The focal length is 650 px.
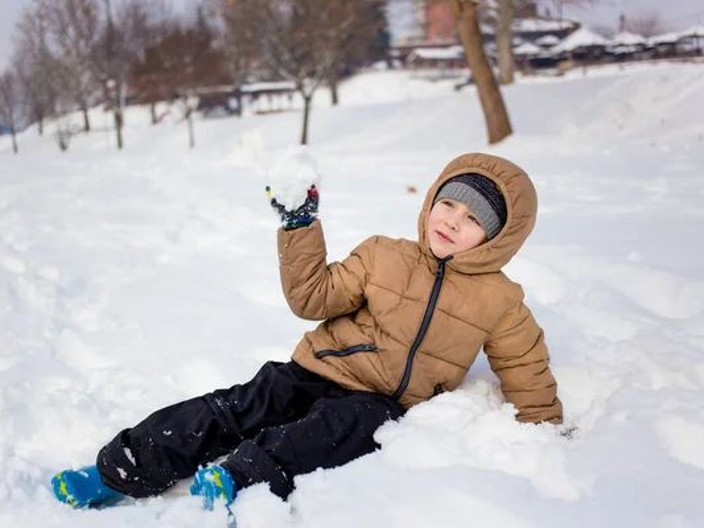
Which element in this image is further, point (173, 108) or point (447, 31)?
point (447, 31)

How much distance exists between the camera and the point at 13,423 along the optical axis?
7.04ft

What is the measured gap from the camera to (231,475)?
1.64 metres

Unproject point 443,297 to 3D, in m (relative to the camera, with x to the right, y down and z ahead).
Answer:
(0.28, 0.10, 2.01)

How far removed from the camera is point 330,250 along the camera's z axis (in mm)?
4163

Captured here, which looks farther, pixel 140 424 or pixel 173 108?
pixel 173 108

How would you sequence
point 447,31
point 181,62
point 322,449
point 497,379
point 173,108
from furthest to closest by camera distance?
point 447,31 > point 173,108 > point 181,62 > point 497,379 > point 322,449

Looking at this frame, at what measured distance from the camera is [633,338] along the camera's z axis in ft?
8.53

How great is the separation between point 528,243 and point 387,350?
7.81ft

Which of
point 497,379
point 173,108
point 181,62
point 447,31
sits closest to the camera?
point 497,379

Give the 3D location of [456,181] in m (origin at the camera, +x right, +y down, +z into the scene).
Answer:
(0.34, -0.27, 2.09)

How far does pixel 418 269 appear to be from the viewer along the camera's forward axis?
6.76ft

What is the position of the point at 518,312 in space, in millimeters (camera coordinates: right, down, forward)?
(526, 152, 2054)

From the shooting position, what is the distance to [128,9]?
2840 centimetres

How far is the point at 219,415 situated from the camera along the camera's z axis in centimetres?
191

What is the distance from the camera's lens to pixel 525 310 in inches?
81.6

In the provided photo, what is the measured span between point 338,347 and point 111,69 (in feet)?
92.3

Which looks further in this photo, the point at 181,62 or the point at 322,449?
the point at 181,62

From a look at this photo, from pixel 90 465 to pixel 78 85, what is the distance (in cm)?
3055

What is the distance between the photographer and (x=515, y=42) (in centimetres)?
4127

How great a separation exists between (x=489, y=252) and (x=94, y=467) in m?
1.32

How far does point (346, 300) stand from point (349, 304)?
2cm

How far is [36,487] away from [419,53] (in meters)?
44.7
